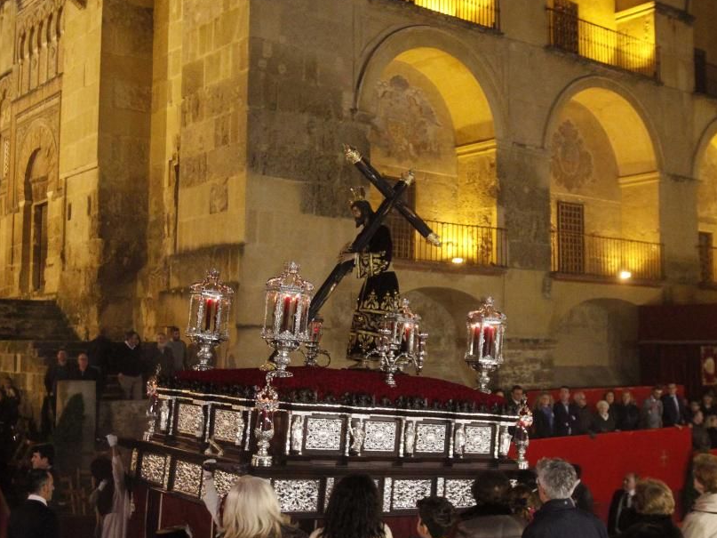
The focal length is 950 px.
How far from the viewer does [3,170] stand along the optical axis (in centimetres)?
2326

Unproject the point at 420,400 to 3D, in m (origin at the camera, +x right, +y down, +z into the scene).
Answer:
(0.44, 0.93, 6.78)

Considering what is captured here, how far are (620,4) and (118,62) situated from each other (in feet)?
37.0

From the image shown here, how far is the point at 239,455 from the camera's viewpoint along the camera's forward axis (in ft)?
20.3

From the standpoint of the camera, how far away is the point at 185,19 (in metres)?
15.5

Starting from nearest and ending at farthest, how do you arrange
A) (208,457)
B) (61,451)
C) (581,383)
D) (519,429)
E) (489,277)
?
1. (208,457)
2. (519,429)
3. (61,451)
4. (489,277)
5. (581,383)

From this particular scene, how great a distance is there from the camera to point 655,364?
2064 cm

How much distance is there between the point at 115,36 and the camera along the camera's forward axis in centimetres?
1728

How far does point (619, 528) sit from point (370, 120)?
9.01 meters

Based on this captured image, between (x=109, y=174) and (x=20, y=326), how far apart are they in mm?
3186

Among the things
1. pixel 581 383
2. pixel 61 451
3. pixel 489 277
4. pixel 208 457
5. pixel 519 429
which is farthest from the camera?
pixel 581 383

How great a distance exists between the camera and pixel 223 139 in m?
14.4

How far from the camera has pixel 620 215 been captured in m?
21.6

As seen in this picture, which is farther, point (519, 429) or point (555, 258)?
point (555, 258)

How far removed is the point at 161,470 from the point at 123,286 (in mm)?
10651

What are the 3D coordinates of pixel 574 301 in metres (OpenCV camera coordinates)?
(4.24, 0.63, 18.74)

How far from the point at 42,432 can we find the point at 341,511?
9.20m

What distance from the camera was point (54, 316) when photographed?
712 inches

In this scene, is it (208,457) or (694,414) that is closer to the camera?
(208,457)

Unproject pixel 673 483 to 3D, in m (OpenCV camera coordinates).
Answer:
(3.98, 2.70, 12.12)

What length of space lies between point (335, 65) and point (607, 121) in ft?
27.8

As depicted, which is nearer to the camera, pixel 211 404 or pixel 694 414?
pixel 211 404

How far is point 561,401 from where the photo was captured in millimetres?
13493
